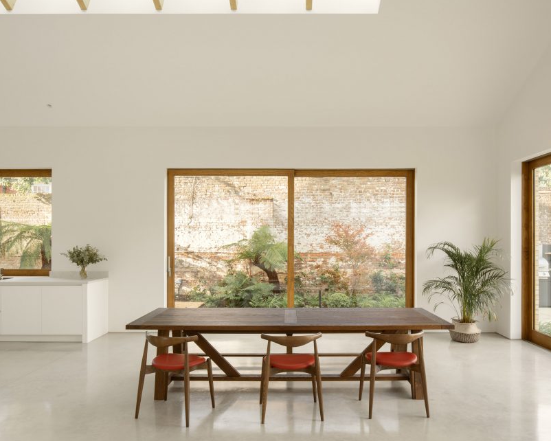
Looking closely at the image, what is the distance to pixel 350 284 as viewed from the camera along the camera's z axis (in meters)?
6.65

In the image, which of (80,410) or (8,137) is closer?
(80,410)

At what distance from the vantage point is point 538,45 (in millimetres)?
5130

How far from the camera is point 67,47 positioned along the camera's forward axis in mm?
5267

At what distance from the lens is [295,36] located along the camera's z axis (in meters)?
5.07

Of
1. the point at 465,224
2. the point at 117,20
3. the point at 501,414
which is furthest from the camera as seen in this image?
the point at 465,224

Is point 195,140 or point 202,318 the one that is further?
point 195,140

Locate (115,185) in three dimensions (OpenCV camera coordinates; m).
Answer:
(-2.27, -0.50, 6.60)

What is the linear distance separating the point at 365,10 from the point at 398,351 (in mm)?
3422

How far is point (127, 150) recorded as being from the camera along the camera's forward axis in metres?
6.61

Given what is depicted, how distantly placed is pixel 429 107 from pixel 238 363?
4.09 metres

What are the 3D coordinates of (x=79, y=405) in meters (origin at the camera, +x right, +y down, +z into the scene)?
(-1.59, 1.50, 3.77)

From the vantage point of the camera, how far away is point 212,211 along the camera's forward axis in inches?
264

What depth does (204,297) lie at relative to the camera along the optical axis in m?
6.71

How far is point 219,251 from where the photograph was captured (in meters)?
6.70

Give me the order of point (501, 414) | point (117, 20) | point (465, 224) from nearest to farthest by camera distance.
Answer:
point (501, 414)
point (117, 20)
point (465, 224)

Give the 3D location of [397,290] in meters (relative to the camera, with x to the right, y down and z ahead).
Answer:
(1.76, 1.02, 6.67)

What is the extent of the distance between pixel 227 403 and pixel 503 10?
183 inches

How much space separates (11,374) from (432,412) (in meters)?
4.00

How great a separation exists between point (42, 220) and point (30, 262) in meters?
0.64

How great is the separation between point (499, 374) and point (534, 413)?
994 mm

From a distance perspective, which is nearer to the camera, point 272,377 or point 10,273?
point 272,377

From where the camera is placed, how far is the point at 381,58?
538 centimetres
